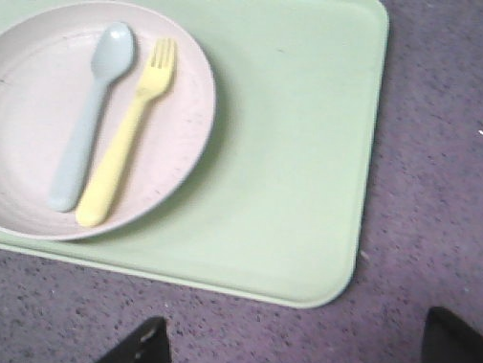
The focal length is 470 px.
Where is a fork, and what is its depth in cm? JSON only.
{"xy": [96, 203], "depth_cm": 32.5}
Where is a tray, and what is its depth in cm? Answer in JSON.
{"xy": [261, 225], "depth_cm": 33.2}
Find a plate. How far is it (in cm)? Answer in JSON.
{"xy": [40, 72], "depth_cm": 38.1}
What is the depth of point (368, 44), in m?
0.391
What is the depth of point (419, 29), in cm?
40.0
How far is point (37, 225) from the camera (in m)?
0.320
